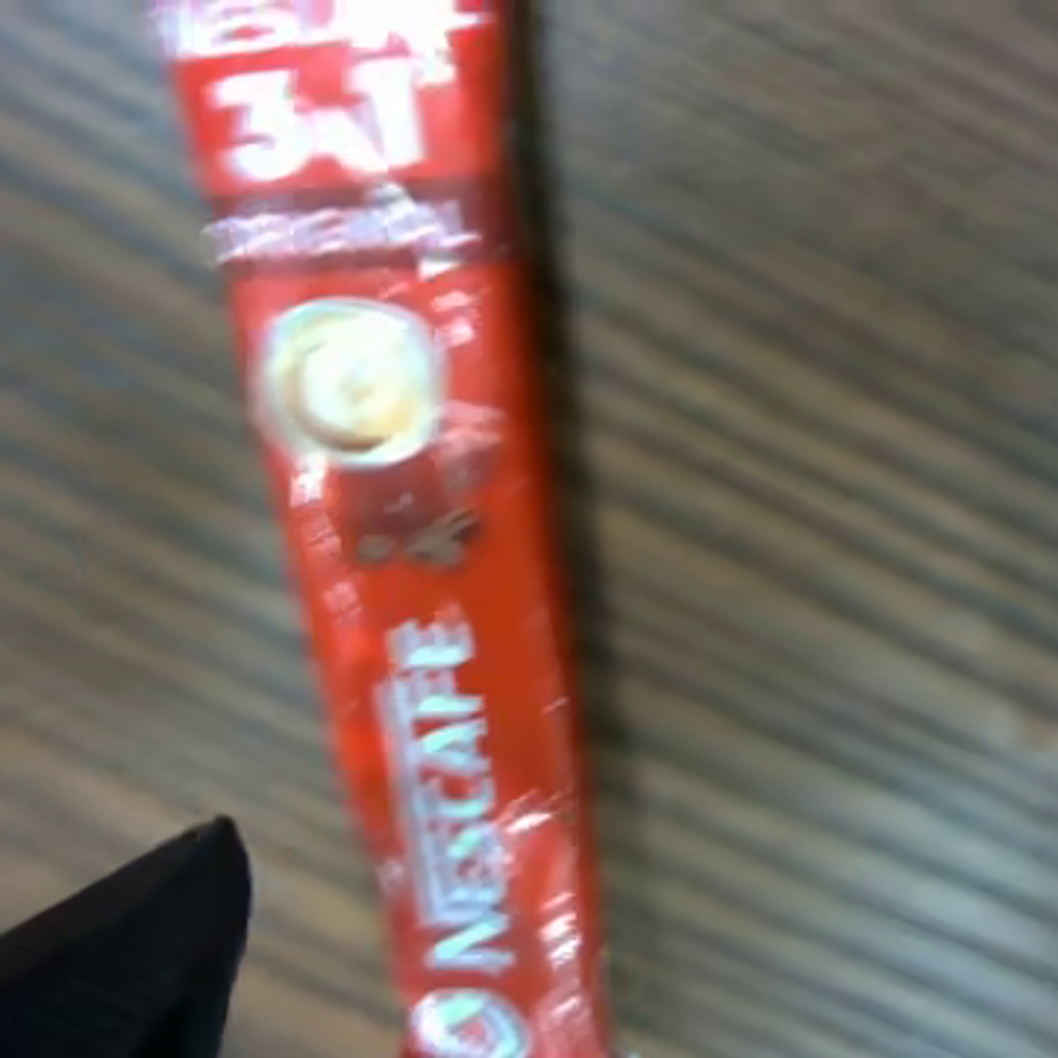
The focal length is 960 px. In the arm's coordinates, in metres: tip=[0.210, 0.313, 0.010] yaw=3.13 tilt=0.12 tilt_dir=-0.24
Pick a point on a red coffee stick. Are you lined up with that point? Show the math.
Red coffee stick: at (392, 501)
Where the gripper would land: (681, 749)
Gap right in the image ≈ -0.029 m
Gap up in the image ≈ 0.034 m
Image right, in the arm's axes = (cos(yaw), sin(yaw)) = (cos(3.13), sin(3.13)) = (-1.000, 0.012)
Image up, in the arm's axes = (-sin(yaw), cos(yaw)) = (-0.012, -1.000)
Move = gap right × image right + gap up × image up = -0.029 × (-1.000, 0.012) + 0.034 × (-0.012, -1.000) = (0.029, -0.034) m
Goal = tip + move = (0.210, 0.313) + (0.029, -0.034) = (0.239, 0.279) m
Length of the move = √(0.029² + (-0.034)²) = 0.045 m
Lined up (within 0.02 m)? 0.045 ≥ 0.02, so no
